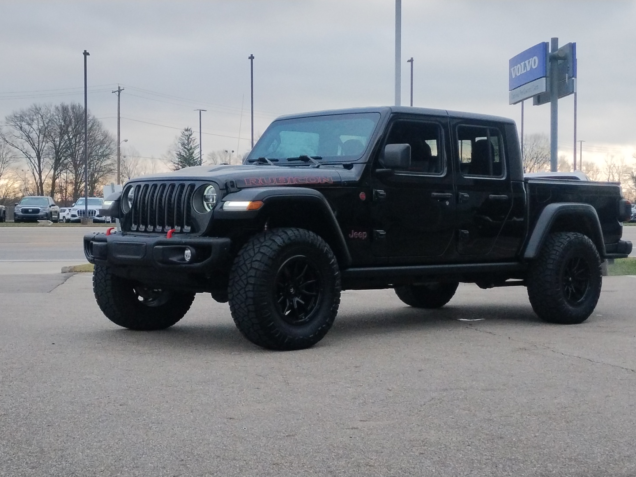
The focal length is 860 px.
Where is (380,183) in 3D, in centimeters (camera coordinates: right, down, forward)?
(52, -45, 713)

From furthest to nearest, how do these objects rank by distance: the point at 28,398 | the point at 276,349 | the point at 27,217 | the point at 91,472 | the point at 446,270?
the point at 27,217 → the point at 446,270 → the point at 276,349 → the point at 28,398 → the point at 91,472

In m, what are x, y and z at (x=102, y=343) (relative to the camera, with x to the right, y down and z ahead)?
(-1.71, 0.84, 6.95)

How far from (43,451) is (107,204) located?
416 cm

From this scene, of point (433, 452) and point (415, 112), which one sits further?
point (415, 112)

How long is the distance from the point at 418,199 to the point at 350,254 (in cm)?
84

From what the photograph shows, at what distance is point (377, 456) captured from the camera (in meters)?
3.87

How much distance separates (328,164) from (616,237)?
3745mm

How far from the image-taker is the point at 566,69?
54.7ft

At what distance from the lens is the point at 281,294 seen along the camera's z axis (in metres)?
6.54

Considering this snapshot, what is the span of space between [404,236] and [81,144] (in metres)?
73.6

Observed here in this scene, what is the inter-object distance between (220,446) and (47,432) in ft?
2.88

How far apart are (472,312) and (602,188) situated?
1.91 metres

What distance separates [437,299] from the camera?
9682 millimetres

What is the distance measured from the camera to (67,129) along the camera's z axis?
7951cm

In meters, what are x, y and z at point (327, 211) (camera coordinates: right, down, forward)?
(0.07, -0.21, 6.66)

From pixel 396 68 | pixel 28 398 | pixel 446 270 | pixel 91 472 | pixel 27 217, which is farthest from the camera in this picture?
pixel 27 217

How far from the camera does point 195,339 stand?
285 inches

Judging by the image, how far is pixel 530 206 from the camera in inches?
329

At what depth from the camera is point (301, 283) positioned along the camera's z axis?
21.7ft

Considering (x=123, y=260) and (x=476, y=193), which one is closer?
(x=123, y=260)

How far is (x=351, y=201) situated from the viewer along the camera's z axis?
6.94m

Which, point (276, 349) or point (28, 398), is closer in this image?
point (28, 398)
